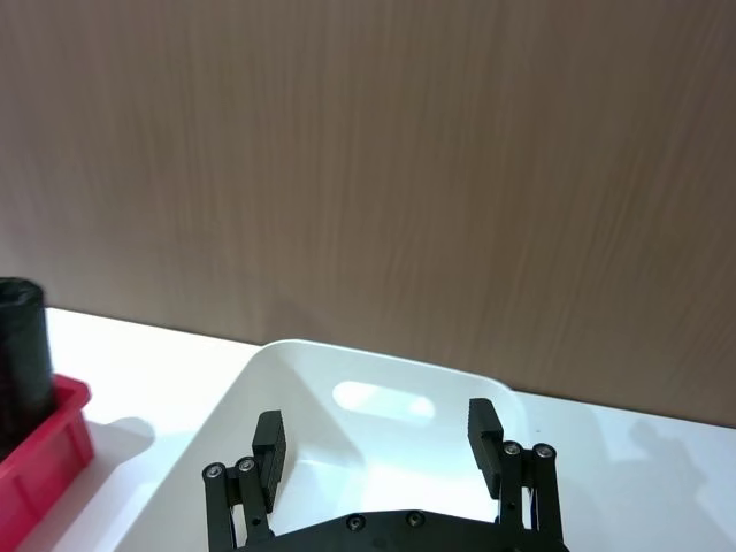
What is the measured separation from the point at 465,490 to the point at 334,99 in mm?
330

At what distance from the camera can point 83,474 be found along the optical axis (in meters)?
0.367

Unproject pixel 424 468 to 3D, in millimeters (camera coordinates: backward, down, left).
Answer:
(-365, 155, -48)

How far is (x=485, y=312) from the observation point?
443 mm

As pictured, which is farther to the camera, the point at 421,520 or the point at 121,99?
the point at 121,99

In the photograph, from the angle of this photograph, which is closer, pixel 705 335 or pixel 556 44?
pixel 556 44

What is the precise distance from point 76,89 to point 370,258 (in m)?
0.310

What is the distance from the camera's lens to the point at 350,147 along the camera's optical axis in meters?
0.388

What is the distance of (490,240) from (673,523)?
27.3cm

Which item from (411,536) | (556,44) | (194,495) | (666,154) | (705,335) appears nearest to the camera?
(411,536)

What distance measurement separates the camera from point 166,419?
42.3cm

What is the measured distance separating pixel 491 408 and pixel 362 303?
0.317 m

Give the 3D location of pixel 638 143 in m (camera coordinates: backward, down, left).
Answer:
(-0.342, -0.102, -0.208)

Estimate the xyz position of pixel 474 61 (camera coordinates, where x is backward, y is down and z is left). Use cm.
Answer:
(-33.7, -16.1, -8.1)

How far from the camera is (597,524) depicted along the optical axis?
1.185 feet

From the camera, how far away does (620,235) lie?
1.244 feet

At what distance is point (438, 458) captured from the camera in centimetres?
35.7

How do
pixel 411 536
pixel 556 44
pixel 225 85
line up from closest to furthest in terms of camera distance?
1. pixel 411 536
2. pixel 556 44
3. pixel 225 85

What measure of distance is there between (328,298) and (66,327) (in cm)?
32.0

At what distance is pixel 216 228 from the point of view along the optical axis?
454mm

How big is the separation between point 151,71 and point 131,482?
345 mm

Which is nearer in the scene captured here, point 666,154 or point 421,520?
point 421,520

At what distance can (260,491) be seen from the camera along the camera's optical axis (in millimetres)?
131
